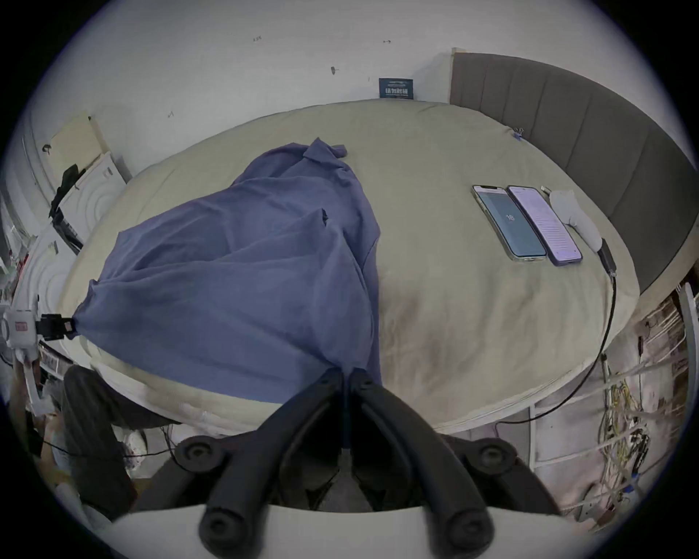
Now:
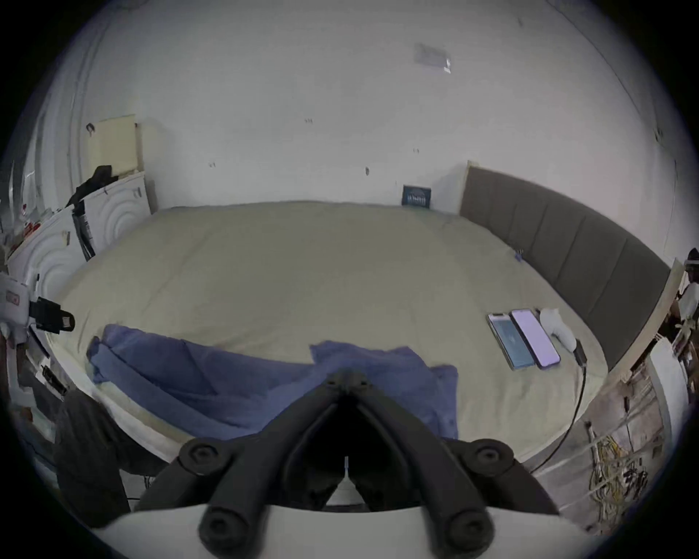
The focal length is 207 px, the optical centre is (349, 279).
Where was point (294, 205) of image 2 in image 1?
[258, 121]
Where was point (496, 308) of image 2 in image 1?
[487, 183]
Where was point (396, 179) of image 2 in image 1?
[369, 74]
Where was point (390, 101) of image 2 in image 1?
[345, 0]
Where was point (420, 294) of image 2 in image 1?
[376, 165]
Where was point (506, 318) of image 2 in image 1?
[500, 192]
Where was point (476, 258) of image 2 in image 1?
[461, 134]
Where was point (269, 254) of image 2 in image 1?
[215, 169]
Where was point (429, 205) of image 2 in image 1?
[412, 96]
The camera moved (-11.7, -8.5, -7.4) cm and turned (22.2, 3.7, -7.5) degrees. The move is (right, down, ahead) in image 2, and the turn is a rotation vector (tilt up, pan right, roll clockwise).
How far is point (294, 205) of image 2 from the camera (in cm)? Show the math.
In image 1: (258, 121)
Lens distortion: too large to triangulate
Depth by eye ≈ 101.3 cm
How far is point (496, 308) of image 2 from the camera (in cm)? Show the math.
In image 1: (487, 183)
Lens distortion: too large to triangulate
Depth by eye ≈ 40.2 cm
